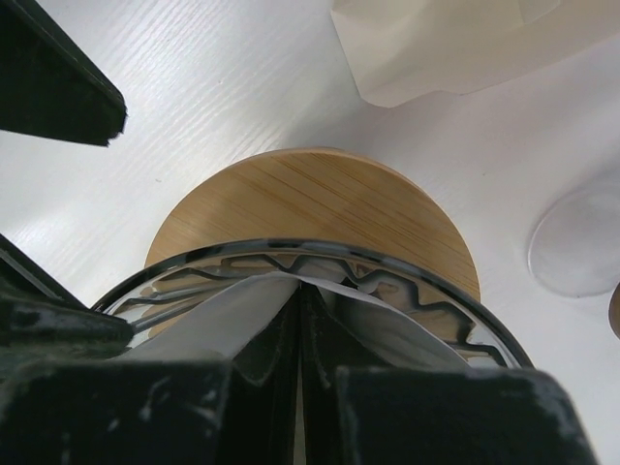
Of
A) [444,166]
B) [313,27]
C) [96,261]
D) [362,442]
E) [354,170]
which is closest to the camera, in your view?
[362,442]

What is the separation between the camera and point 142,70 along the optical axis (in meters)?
0.24

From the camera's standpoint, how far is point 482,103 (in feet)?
0.77

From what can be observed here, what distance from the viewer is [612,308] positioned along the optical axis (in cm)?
19.4

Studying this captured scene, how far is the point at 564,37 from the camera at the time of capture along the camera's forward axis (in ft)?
0.72

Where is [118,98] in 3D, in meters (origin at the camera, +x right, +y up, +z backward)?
(-0.041, 0.029, -0.080)

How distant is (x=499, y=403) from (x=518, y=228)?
0.870 ft

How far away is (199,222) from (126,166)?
6.81 inches

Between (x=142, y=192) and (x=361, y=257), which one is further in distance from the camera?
(x=142, y=192)

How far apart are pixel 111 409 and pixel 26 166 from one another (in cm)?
30.8

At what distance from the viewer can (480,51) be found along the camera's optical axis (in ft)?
0.74

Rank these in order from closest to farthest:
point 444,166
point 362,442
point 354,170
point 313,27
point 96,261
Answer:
point 362,442, point 354,170, point 313,27, point 444,166, point 96,261

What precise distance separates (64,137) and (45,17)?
0.076 ft

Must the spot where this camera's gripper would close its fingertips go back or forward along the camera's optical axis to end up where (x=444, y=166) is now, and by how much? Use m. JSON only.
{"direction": "forward", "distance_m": 0.102}

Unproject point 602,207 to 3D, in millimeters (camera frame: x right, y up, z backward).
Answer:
(197, 19, -253)

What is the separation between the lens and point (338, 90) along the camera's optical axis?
9.40 inches

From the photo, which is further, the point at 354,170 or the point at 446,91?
the point at 446,91

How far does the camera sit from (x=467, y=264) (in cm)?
12.2

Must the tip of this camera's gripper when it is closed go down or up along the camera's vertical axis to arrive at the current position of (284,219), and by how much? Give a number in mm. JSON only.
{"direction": "up", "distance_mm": 25}

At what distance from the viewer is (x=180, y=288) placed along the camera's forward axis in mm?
133

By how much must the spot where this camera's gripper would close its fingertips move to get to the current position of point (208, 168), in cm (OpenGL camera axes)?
(-6.6, 6.7, -11.2)

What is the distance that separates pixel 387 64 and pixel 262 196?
158 millimetres

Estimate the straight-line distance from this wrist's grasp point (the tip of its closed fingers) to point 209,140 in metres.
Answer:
0.15

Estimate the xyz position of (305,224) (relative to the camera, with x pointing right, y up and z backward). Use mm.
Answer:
(-1, 4, -122)

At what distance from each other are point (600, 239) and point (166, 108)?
1.013 ft

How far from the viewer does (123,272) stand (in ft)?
0.96
